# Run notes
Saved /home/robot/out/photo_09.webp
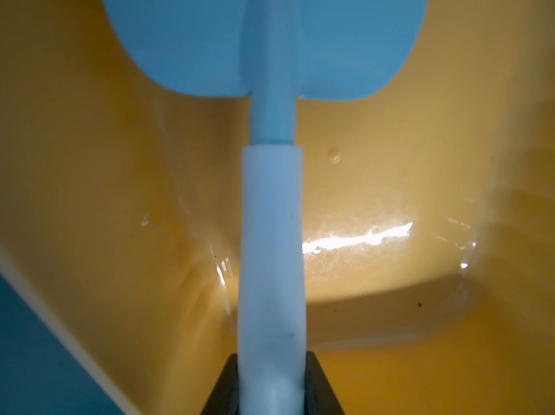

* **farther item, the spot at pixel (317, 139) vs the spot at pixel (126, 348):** The spot at pixel (317, 139).
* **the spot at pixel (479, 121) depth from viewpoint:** 0.092m.
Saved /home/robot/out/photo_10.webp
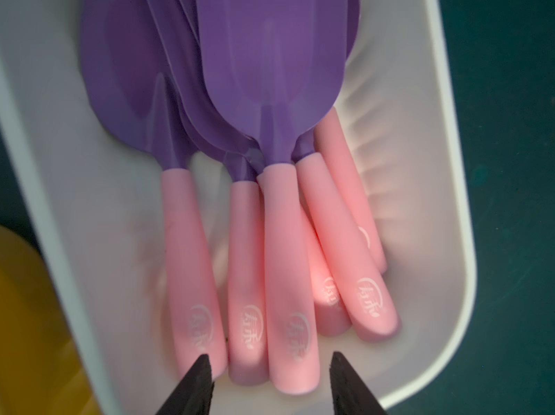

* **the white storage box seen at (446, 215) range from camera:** 0.108m.
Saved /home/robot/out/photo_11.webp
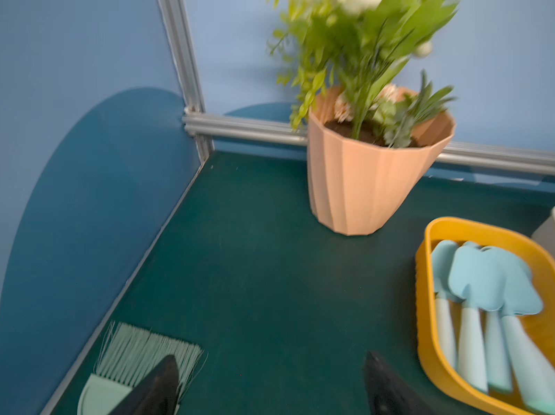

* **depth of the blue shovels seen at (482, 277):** 0.323m.
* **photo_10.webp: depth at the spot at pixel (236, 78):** 0.113m.
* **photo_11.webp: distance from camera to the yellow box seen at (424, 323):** 0.279m.
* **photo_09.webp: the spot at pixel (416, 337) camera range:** 0.140m.
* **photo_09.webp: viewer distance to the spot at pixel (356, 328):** 0.145m.
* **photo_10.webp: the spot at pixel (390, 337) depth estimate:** 0.127m.
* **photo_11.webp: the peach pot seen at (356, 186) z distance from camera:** 0.325m.
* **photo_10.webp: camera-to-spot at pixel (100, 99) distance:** 0.115m.
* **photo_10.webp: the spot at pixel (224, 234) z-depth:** 0.140m.
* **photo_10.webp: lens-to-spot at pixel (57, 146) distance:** 0.087m.
